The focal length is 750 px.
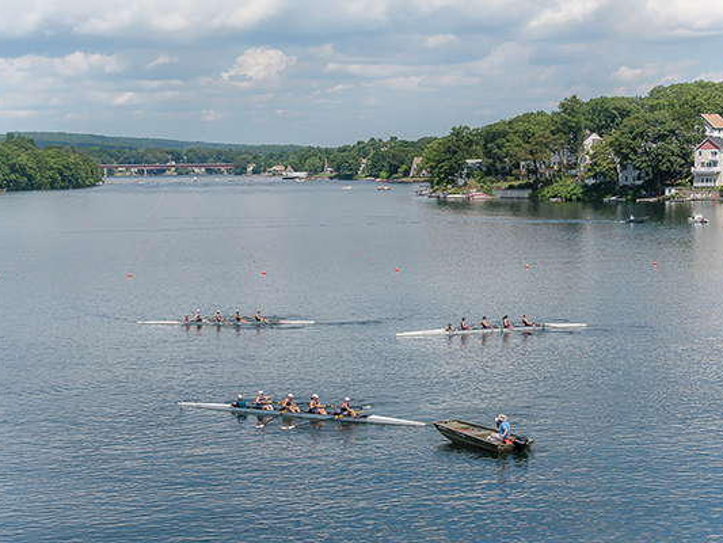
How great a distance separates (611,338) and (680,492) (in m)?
25.8

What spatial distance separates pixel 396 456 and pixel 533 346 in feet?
73.4

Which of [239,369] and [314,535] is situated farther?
[239,369]

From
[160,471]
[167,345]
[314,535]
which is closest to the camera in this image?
[314,535]

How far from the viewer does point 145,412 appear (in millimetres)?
45631

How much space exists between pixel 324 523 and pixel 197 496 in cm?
666

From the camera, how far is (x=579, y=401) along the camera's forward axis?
4602 cm

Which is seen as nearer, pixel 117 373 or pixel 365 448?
pixel 365 448

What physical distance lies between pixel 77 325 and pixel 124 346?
32.3ft

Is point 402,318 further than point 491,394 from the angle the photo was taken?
Yes

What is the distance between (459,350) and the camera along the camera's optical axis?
5765cm

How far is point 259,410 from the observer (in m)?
44.9

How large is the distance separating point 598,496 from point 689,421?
11.2m

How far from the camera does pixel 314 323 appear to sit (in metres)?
66.1

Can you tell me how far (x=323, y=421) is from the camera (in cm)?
4427

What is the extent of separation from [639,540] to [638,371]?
72.2 ft

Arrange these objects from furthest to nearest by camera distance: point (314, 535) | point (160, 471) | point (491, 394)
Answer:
point (491, 394)
point (160, 471)
point (314, 535)

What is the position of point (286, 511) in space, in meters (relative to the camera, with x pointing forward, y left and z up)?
(34.16, 3.38, -10.86)

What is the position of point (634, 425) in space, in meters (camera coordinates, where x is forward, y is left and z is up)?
(42.35, -15.39, -8.70)

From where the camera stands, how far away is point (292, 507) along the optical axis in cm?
3450

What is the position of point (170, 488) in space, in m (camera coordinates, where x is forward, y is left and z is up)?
(36.40, 9.22, -10.44)

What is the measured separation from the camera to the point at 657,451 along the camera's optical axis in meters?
39.1

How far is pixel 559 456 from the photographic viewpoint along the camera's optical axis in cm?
3865
